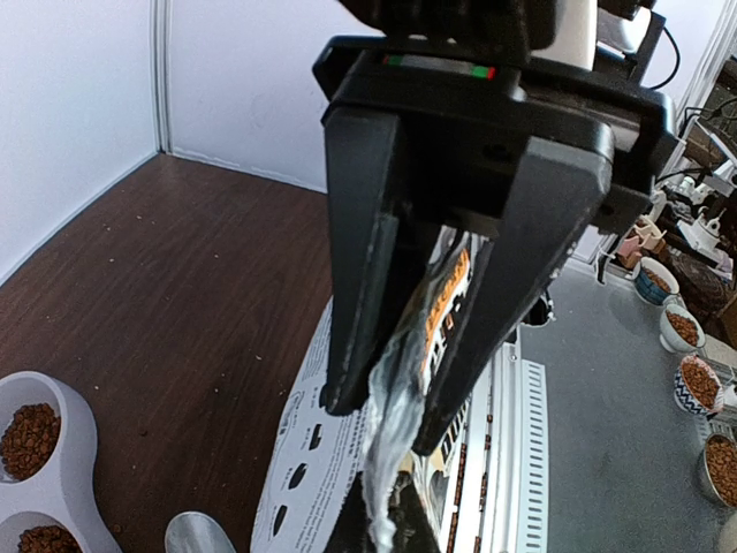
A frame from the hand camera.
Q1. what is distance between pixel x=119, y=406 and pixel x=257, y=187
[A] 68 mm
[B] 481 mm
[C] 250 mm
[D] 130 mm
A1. B

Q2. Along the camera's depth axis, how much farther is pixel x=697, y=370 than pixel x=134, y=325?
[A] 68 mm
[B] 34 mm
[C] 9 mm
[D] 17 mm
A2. A

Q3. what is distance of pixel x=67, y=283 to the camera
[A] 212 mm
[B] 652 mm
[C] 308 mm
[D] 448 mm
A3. D

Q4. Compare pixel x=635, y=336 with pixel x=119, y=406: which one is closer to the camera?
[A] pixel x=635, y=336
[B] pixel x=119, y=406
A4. B

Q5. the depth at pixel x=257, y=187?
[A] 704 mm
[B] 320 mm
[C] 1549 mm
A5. A

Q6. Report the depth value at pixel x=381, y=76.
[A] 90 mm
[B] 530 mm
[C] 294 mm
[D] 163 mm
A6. A

